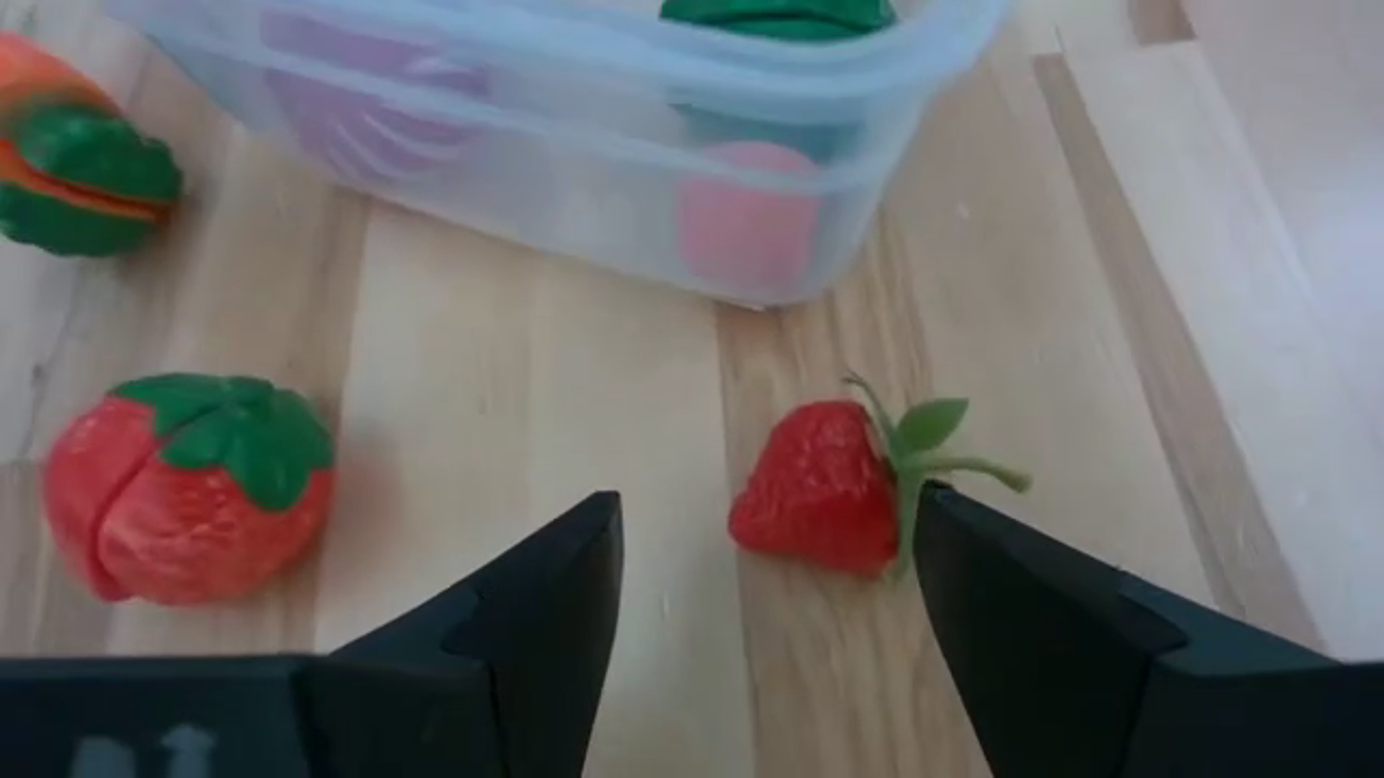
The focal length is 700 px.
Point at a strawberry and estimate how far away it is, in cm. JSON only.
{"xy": [824, 511], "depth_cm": 12.1}
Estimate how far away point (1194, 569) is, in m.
0.13
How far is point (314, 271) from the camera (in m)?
0.18
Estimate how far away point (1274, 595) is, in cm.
13.2
